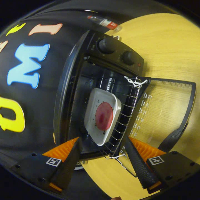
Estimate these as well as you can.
Question: ok so the point at (81,67) and the white square dish located at (93,111), which one is further away from the camera in this shot
Answer: the white square dish located at (93,111)

Question: ok so the point at (50,67) and the point at (86,36), which one is further away from the camera in this shot
Answer: the point at (50,67)

Question: ok so the point at (63,134) and the point at (60,62), which one is further away from the camera in this shot
Answer: the point at (60,62)

Question: ok so the point at (70,60) and the point at (67,53), which one is further away from the camera in this shot
Answer: the point at (67,53)

Question: What is the true 3D distance from the point at (67,53) to the white square dish located at (93,111)?
Answer: 54.2 centimetres

